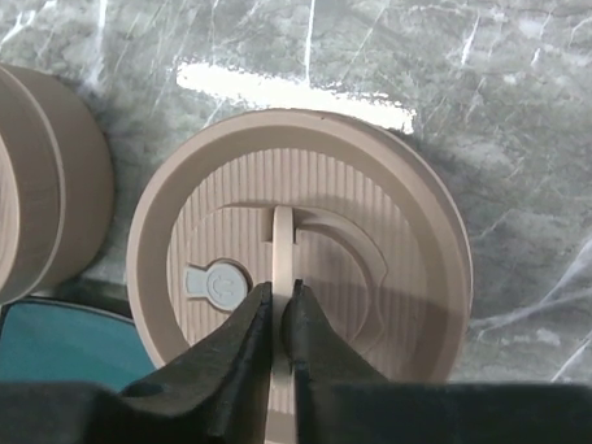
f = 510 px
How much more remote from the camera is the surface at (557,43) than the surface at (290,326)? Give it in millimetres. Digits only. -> 52
